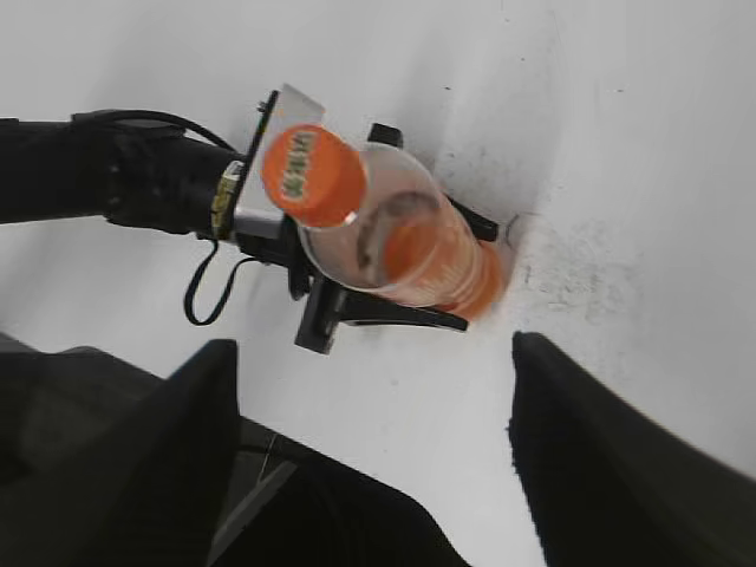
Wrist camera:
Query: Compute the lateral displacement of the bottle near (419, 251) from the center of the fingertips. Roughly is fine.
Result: 0.02 m to the right
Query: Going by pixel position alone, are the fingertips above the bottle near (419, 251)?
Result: no
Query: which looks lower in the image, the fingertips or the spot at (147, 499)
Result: the spot at (147, 499)
